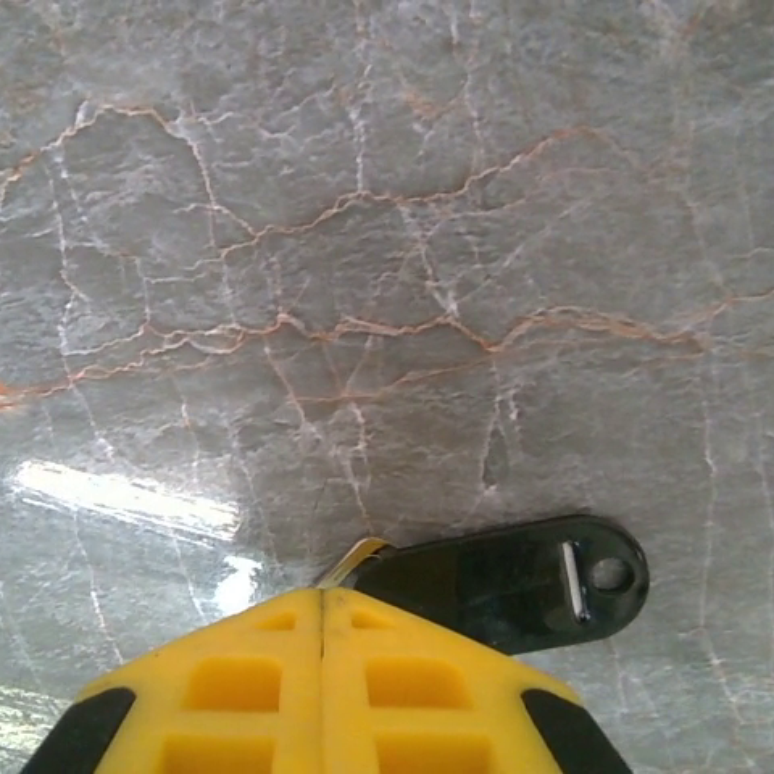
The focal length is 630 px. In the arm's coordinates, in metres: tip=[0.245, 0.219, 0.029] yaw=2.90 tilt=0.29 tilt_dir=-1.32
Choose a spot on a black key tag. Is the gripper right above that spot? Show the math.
Black key tag: pixel (513, 586)
Where the gripper would land: (340, 569)
Gap right in the image ~ 0.029 m
Gap up in the image ~ 0.001 m
Image right, in the arm's axes = (cos(yaw), sin(yaw)) = (cos(2.90), sin(2.90)) = (-0.971, 0.239)
Image up, in the arm's axes = (-sin(yaw), cos(yaw)) = (-0.239, -0.971)
Move = gap right * image right + gap up * image up = 0.029 * (-0.971, 0.239) + 0.001 * (-0.239, -0.971) = (-0.028, 0.006) m
Goal = tip + move = (0.245, 0.219) + (-0.028, 0.006) = (0.217, 0.225) m
Distance to move = sqrt((-0.028)**2 + 0.006**2) = 0.029 m
Lined up (within 0.02 m)? 0.029 >= 0.02, so no
